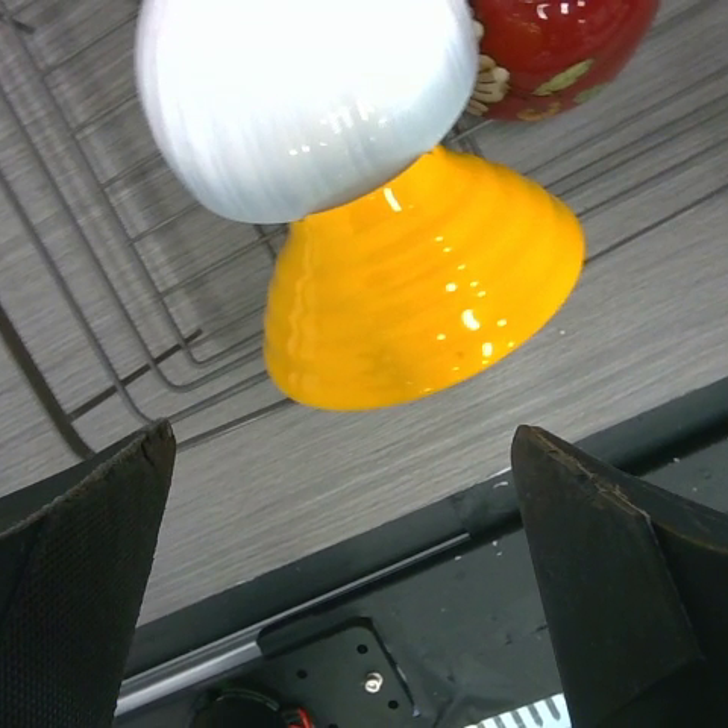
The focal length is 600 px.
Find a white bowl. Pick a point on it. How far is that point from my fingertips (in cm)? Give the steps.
Where the fingertips would meet: pixel (348, 440), depth ~ 14.9 cm
White bowl: pixel (288, 106), depth ~ 16.8 cm
Ahead = object depth - fingertip depth = 16.8 - 14.9 = 1.9 cm
Right of the fingertips ~ -1.7 cm
Down from the fingertips ~ -9.2 cm
Straight-line distance = sqrt(ahead**2 + right**2 + down**2) = sqrt(1.9**2 + (-1.7)**2 + (-9.2)**2) = 9.5 cm
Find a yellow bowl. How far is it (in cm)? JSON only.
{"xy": [407, 287], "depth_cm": 17.7}
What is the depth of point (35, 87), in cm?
30.3
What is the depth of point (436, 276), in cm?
17.5
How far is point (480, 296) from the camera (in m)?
0.172
